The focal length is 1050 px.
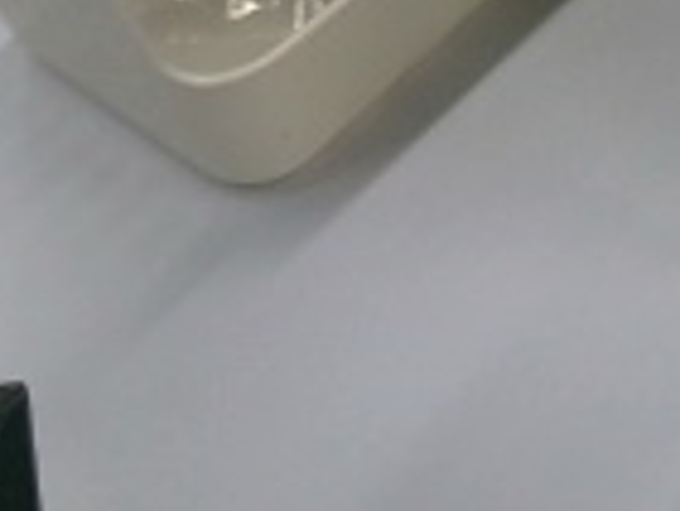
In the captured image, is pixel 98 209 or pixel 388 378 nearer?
pixel 388 378

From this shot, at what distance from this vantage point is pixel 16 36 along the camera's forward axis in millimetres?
361

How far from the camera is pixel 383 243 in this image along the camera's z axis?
11.06 inches

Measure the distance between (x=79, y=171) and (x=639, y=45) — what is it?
0.167 meters

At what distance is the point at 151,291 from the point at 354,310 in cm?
5.7

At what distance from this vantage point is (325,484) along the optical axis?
9.54 inches

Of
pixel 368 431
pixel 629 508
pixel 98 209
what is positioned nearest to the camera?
pixel 629 508

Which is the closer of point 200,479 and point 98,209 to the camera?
point 200,479

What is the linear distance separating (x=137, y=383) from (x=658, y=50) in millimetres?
173

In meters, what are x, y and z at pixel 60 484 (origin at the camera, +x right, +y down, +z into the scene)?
(-0.069, 0.057, 0.256)

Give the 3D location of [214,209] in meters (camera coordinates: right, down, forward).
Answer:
(-0.035, -0.012, 0.300)

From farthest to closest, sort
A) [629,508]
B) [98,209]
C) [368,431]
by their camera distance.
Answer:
[98,209] > [368,431] > [629,508]

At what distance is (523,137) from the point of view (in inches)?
11.56

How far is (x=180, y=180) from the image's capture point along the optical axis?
0.308 metres

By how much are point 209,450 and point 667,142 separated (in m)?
0.146

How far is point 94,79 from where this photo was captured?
0.312 meters

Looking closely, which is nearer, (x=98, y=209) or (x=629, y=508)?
(x=629, y=508)

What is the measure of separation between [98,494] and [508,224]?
12.5 centimetres

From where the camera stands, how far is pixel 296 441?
9.87 inches

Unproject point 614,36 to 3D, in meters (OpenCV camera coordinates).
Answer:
(0.080, -0.063, 0.310)

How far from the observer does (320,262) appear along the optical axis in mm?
281

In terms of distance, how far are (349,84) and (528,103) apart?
53mm

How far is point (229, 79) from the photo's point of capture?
25.5 centimetres
